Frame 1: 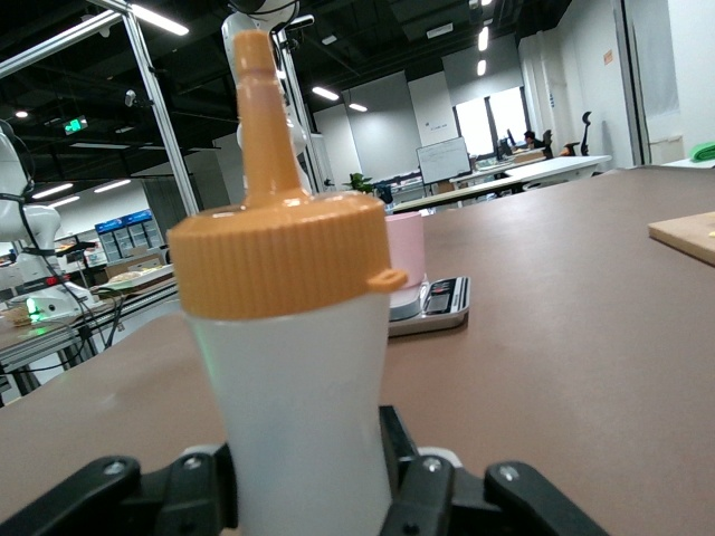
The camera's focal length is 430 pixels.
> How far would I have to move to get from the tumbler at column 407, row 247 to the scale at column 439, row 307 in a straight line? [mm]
81
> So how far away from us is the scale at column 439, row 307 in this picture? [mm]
465
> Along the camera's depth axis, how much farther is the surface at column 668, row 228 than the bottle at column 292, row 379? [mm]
460
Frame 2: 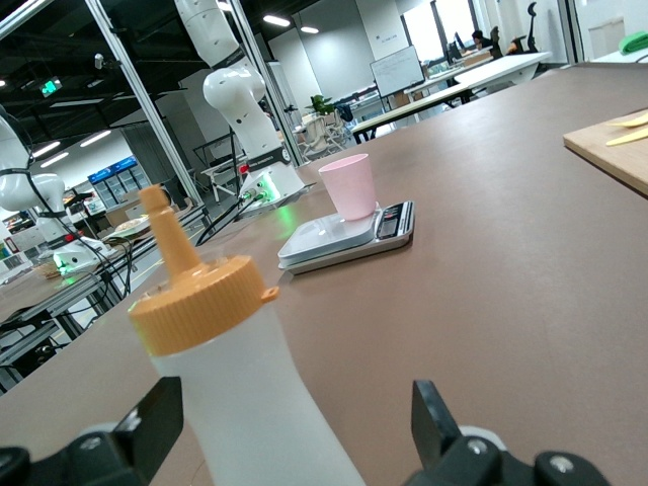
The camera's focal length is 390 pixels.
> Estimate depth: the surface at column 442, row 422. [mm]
117
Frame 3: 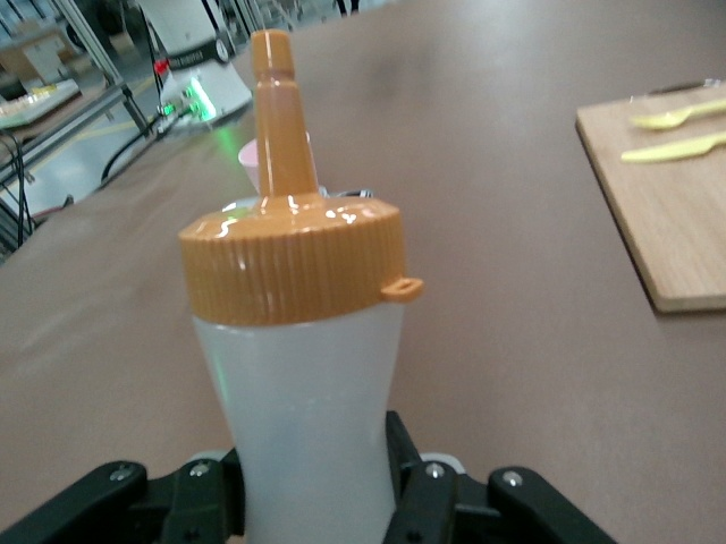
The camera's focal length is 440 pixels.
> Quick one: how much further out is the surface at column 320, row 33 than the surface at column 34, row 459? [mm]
958
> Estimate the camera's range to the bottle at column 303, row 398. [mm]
110
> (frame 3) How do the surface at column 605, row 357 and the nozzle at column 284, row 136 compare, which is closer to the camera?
nozzle at column 284, row 136
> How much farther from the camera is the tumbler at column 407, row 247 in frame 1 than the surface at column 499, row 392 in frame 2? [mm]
250
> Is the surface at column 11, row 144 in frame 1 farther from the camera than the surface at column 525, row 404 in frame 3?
yes
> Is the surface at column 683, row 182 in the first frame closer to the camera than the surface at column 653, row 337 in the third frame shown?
no
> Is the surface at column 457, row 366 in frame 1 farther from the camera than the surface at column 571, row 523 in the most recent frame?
yes
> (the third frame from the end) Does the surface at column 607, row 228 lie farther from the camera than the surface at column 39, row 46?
no
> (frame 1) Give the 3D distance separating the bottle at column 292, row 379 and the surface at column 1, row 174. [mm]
1699
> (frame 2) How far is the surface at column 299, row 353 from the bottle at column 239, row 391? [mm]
262
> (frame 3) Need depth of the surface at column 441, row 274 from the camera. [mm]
422
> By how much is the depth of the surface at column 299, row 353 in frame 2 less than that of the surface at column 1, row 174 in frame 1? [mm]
963
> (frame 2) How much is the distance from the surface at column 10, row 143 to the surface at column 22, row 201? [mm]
216
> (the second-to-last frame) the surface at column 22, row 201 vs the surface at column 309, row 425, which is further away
surface at column 22, row 201
